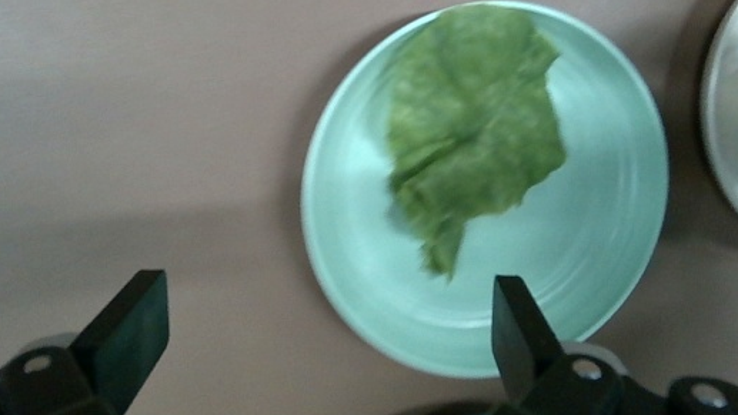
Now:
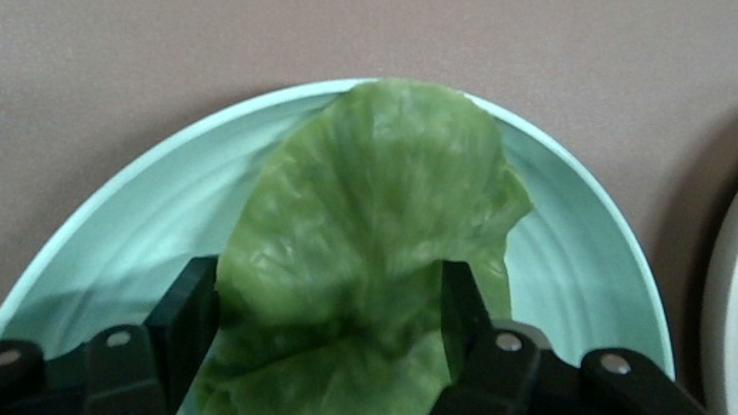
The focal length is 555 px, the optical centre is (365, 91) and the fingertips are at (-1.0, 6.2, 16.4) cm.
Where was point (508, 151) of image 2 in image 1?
[539, 27]
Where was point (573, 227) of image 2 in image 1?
[588, 60]
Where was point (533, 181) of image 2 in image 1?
[558, 40]
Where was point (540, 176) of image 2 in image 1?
[562, 36]
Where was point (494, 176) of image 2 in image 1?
[529, 43]
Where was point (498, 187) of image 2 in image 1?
[532, 48]
